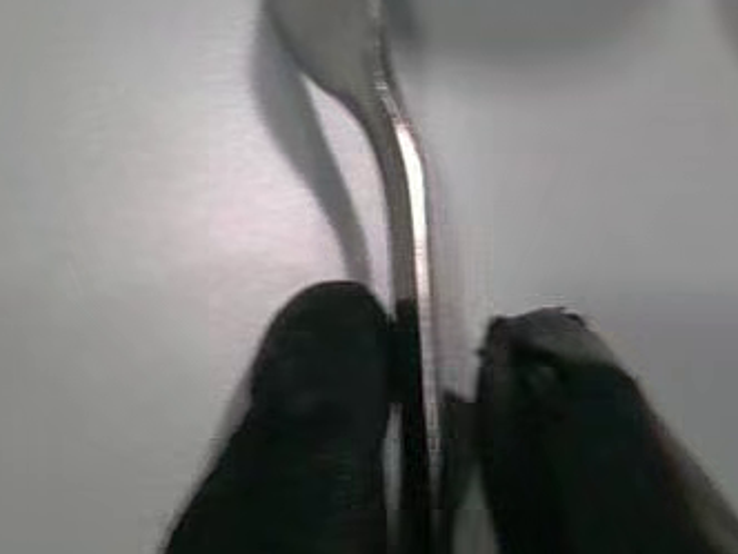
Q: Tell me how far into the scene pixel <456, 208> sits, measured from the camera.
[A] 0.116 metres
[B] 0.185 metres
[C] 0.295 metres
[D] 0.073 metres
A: [A] 0.116 metres
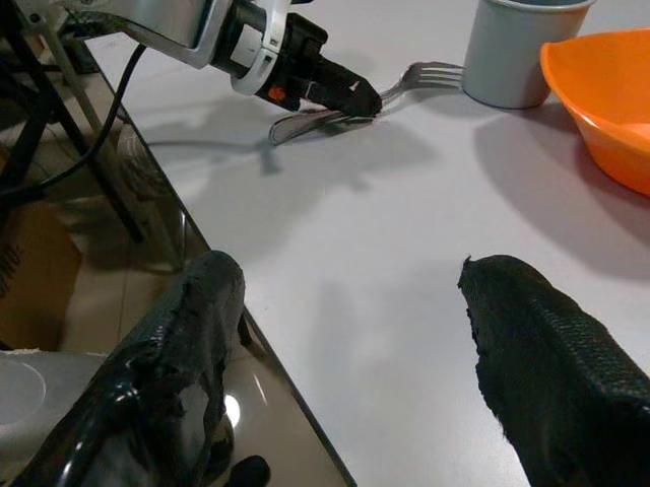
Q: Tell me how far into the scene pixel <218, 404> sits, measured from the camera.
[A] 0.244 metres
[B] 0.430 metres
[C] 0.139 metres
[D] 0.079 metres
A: [D] 0.079 metres
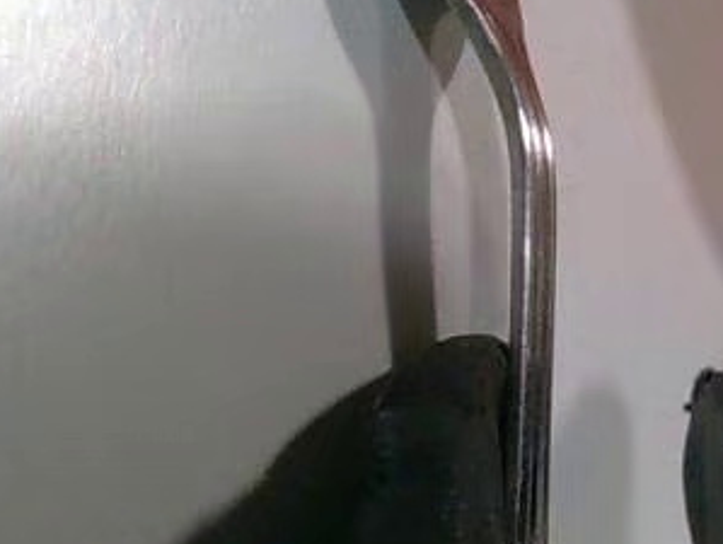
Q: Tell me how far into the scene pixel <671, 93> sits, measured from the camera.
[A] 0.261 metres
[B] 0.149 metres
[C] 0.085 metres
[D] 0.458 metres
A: [B] 0.149 metres
